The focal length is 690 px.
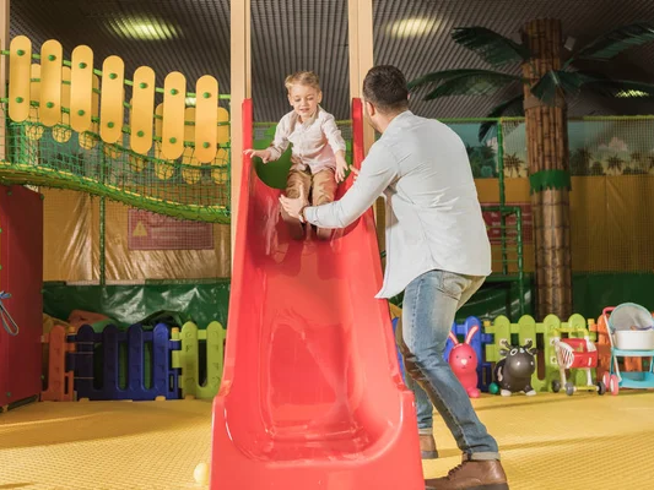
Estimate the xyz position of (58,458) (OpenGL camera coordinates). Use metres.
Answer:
(-1.32, -1.05, -3.38)

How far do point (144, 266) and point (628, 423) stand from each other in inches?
252

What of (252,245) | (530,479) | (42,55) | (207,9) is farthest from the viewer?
(207,9)

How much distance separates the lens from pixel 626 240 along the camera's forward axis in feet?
30.9

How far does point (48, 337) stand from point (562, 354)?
4290 mm

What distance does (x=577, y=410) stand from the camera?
4.81 meters

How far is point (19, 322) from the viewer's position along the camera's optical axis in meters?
5.21

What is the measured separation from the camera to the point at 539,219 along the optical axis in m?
7.78

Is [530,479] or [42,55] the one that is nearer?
[530,479]

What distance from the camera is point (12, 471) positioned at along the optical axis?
10.2ft

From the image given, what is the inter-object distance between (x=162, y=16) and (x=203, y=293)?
3512 mm

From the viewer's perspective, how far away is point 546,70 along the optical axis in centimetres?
801

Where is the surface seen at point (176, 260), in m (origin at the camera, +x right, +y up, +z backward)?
(-1.98, -0.20, -9.05)

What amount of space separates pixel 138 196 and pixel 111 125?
2.05 ft

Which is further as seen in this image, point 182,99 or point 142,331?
point 142,331

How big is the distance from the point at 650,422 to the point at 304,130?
2.74 m

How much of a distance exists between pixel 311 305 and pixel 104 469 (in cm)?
119

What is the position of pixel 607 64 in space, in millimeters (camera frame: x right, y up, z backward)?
(4238, 2731, -10534)

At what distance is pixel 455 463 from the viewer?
309 cm

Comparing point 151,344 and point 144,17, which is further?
point 144,17

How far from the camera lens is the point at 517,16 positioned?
8.94 m

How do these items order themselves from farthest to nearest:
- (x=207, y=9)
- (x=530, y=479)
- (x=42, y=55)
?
1. (x=207, y=9)
2. (x=42, y=55)
3. (x=530, y=479)

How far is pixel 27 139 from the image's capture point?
4561mm
